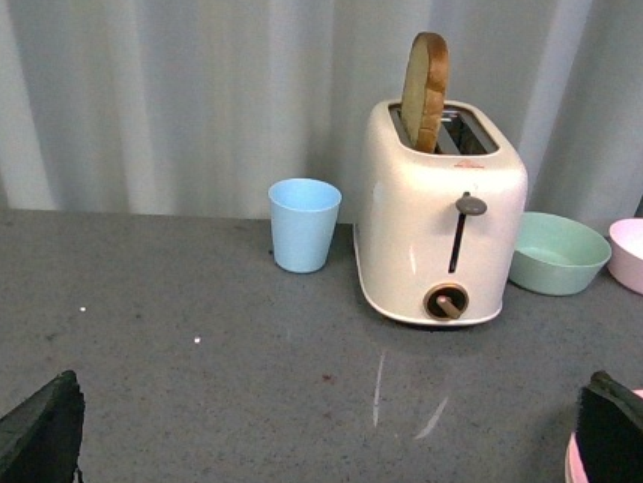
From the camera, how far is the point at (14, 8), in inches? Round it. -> 24 in
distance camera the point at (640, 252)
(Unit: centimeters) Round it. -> 74 cm
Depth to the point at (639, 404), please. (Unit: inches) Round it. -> 4 in
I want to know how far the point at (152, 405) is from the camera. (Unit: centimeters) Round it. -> 46 cm
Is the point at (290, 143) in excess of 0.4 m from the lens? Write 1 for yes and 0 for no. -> 1
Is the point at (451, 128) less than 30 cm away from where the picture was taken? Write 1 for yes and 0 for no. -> 0
